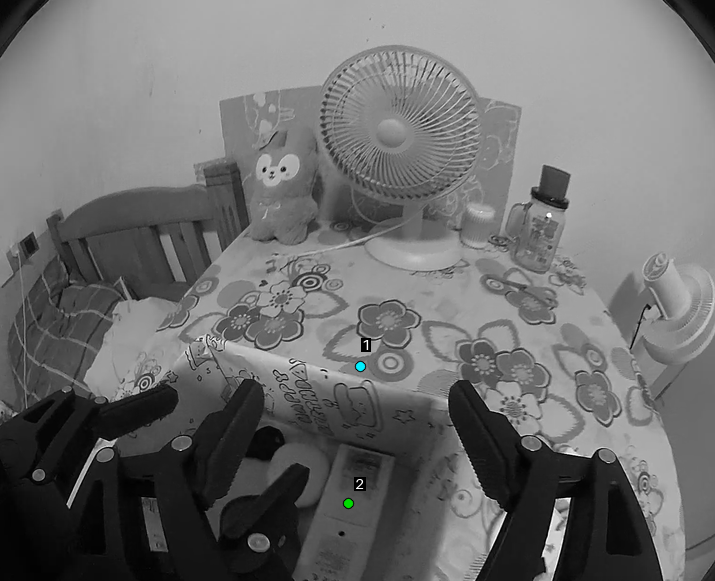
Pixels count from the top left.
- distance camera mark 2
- About 16.1 cm.
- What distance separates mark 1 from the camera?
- About 30.0 cm.
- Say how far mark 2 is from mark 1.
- About 15.4 cm.
